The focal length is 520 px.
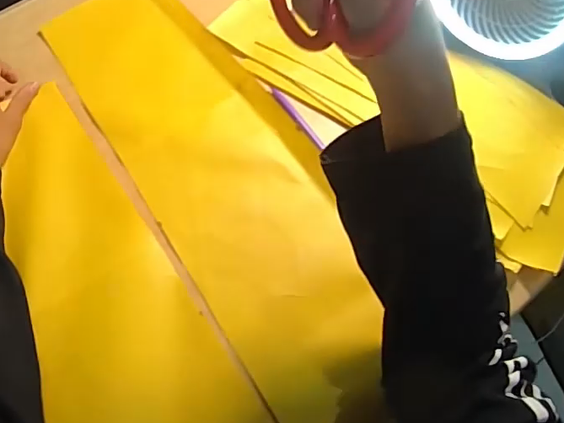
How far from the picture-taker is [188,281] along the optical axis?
0.400 metres

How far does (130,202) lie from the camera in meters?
0.426

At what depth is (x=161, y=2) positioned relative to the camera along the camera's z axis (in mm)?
529

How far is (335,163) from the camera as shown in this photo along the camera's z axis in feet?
1.010

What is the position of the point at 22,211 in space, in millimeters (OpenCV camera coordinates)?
(-221, 3, 406)

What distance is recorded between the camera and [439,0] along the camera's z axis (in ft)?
1.569

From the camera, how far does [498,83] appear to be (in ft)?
1.563

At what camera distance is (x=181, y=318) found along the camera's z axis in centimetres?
38.5

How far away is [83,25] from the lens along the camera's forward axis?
510 mm

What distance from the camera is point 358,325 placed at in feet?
1.304
